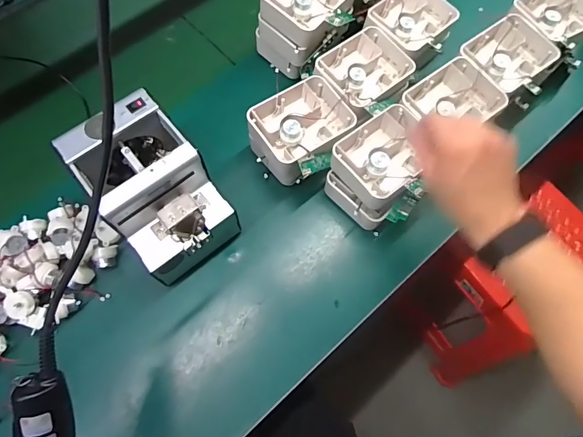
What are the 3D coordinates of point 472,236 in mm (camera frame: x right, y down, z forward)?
(173, 17, 384)

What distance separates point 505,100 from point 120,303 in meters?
0.597

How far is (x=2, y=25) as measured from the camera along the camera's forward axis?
0.702 meters

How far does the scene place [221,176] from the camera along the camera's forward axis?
0.587 meters

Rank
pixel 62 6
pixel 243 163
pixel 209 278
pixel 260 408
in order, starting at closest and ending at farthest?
pixel 260 408 < pixel 209 278 < pixel 243 163 < pixel 62 6

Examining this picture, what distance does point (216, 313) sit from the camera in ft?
1.750

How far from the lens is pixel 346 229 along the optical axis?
1.881ft

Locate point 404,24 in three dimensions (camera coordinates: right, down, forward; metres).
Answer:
(0.173, -0.298, 0.602)

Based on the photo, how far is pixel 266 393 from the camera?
1.650 feet

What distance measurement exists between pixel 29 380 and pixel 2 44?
2.163ft

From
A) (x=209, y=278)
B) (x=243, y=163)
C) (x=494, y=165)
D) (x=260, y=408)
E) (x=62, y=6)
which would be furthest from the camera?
(x=62, y=6)

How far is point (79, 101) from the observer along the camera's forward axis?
25.91 inches

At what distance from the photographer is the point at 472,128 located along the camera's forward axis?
1.253 ft

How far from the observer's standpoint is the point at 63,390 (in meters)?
0.328

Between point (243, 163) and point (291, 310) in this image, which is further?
point (243, 163)

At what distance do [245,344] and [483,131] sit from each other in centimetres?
37.4

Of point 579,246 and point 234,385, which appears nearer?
point 234,385

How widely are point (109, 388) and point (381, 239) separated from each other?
1.328ft

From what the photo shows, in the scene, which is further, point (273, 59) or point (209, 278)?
point (273, 59)

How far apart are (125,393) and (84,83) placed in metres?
0.501

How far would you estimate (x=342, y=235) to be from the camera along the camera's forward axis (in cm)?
57.1

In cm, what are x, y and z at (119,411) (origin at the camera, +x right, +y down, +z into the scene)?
(-21.1, 23.6, 49.1)

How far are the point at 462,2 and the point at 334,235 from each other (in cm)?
58.1
